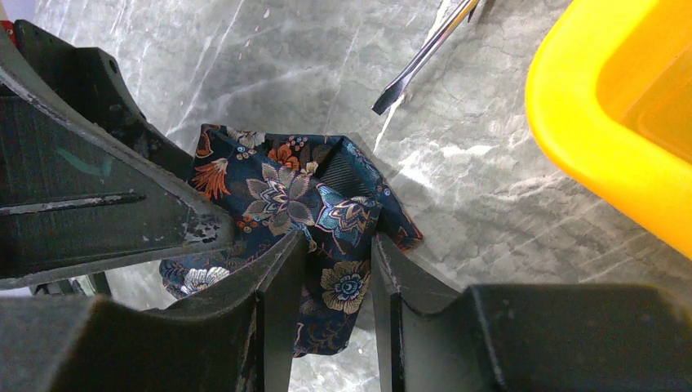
Is the yellow tray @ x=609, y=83 found on the right side of the jaws from the camera's view? Yes or no? Yes
